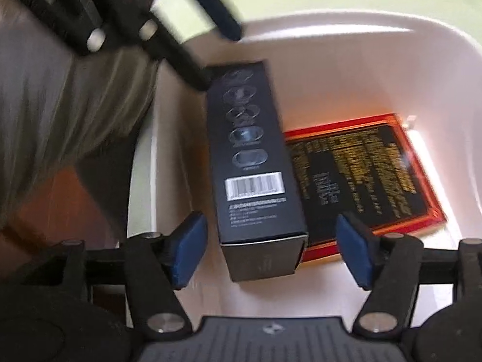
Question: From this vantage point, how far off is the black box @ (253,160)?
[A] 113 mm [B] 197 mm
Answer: [B] 197 mm

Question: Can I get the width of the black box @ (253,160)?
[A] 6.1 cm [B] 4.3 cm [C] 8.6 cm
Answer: [B] 4.3 cm

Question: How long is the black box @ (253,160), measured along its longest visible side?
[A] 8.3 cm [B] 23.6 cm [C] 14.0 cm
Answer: [C] 14.0 cm

